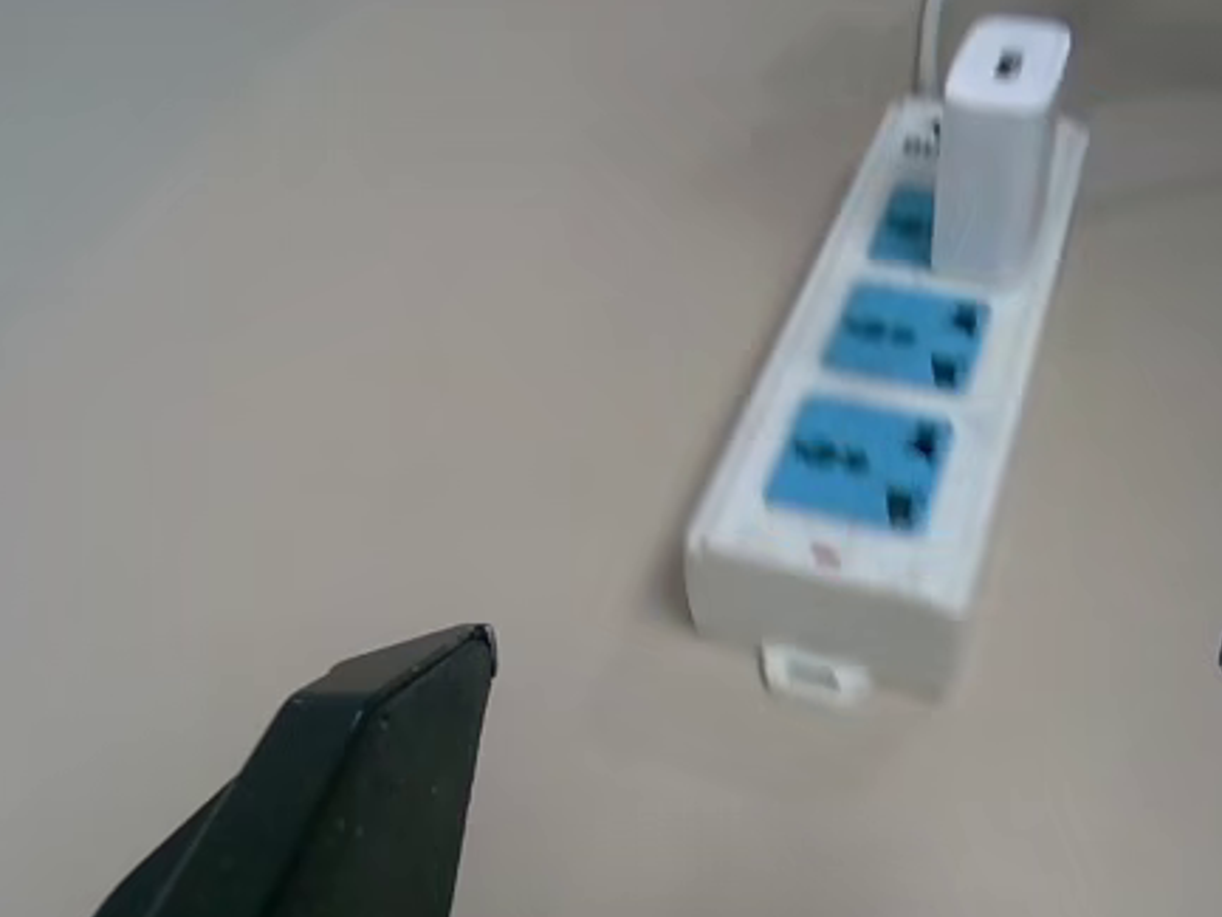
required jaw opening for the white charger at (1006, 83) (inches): 1.0
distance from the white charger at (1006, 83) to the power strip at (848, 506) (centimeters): 9.8
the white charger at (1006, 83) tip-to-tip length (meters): 0.058
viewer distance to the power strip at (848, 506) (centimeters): 22.1
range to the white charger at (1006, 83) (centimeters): 23.4
